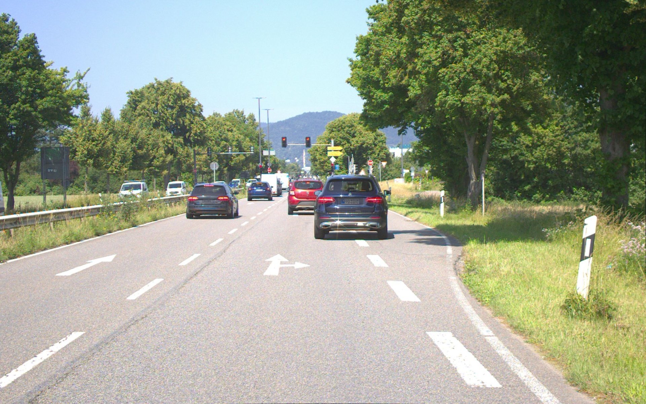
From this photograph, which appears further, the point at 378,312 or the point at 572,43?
the point at 572,43

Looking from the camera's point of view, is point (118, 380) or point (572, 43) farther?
point (572, 43)

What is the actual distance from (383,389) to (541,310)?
4.69 meters

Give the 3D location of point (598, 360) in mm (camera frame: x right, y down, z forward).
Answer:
(2280, 1328, 9480)

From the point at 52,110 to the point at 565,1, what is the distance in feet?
170

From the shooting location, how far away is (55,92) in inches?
2840

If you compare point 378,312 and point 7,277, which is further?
point 7,277

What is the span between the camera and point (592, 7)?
2421 centimetres

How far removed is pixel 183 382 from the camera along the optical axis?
8.67 meters

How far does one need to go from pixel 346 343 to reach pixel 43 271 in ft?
32.9

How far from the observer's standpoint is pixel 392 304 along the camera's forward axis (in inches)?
564

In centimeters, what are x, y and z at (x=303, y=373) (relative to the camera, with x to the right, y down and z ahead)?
(-13, 137, 909)

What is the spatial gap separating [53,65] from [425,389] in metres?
69.9

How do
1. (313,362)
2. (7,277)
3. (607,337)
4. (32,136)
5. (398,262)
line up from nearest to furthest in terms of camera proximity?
(313,362) < (607,337) < (7,277) < (398,262) < (32,136)

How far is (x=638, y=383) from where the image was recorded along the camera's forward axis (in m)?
8.41

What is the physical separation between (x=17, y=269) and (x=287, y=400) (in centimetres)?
1278

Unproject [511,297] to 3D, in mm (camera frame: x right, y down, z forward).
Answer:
(2380, 1230, 14401)

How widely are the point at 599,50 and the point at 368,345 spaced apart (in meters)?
15.6

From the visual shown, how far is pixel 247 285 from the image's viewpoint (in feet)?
54.7

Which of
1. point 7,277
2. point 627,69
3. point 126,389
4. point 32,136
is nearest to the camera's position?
point 126,389

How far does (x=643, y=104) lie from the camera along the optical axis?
2507cm

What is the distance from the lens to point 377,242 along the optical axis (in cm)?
2784

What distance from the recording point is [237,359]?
9.76 meters
